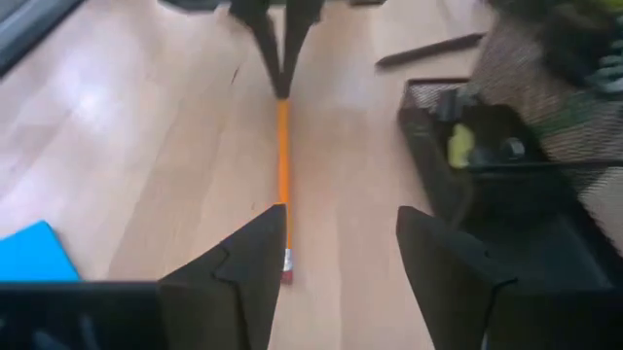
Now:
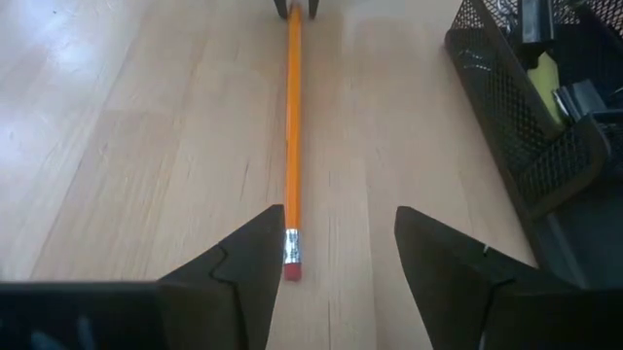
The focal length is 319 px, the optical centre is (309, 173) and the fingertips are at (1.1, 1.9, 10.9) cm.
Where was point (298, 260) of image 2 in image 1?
[290, 268]
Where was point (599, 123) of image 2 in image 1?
[470, 173]
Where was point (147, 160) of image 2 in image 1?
[185, 202]
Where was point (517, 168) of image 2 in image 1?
[441, 205]
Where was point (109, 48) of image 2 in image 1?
[155, 125]
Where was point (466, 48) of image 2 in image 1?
[412, 121]
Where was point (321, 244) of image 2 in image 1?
[307, 261]
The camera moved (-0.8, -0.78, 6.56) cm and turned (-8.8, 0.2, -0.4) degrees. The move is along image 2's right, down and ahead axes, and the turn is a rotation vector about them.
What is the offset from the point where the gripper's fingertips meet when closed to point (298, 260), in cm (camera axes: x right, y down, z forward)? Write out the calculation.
In image 1: (290, 268)
Lens distortion: small
With the camera's turn undone = (290, 268) rotated by (8.8, -0.2, 0.4) degrees = (289, 216)
Disparity in y = 216 − 260 = -44 px
Pixels from centre = 216 − 173 = 43 px
Depth = (focal length × move down − pixels from centre × move ahead) / disparity = (319 × (-0.78) − 43 × 6.56) / (-44) = (-248.82 − 282.08) / (-44) = -530.9 / (-44) = 12.1 cm
Right of the camera = (x − centre x) × depth / focal length = (298 − 309) × 12.1 / 319 = -0.4 cm
Down from the camera = (y − centre y) × depth / focal length = (260 − 173) × 12.1 / 319 = 3.3 cm
Offset = (right, down, depth) − fingertips = (-0.4, 3.3, 12.1) − (1.1, 1.9, 10.9) = (-1.5, 1.4, 1.2) cm
Between the fingers? maybe
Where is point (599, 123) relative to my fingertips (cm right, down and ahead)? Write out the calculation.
In image 1: (470, 173)
Lens distortion: small
With the camera's turn undone = (470, 173) rotated by (8.8, -0.2, 0.4) degrees = (471, 125)
Disparity in x = 471 − 599 = -128 px
Pixels from centre = 471 − 309 = 162 px
Depth = (focal length × move right − pixels from centre × move ahead) / disparity = (319 × (-0.8) − 162 × 6.56) / (-128) = (-255.2 − 1062.72) / (-128) = -1317.92 / (-128) = 10.3 cm
Right of the camera = (x − centre x) × depth / focal length = (599 − 309) × 10.3 / 319 = 9.4 cm
Down from the camera = (y − centre y) × depth / focal length = (123 − 173) × 10.3 / 319 = -1.6 cm
Offset = (right, down, depth) − fingertips = (9.4, -1.6, 10.3) − (1.1, 1.9, 10.9) = (8.3, -3.5, -0.6) cm
Between the fingers? no
